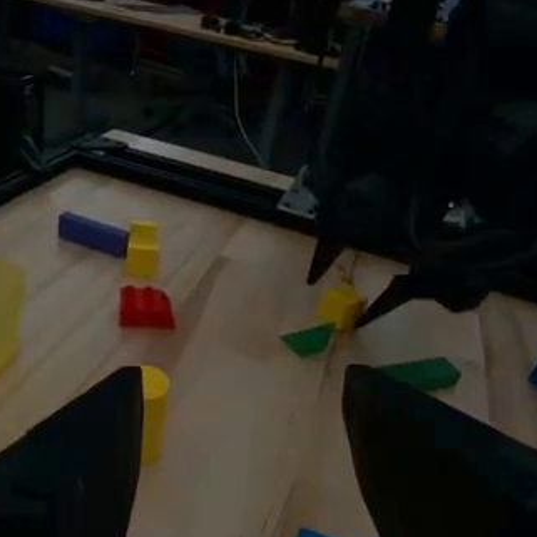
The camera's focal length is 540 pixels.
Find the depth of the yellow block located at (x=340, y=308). Approximately 48.6 centimetres.
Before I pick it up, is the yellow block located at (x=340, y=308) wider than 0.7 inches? Yes.
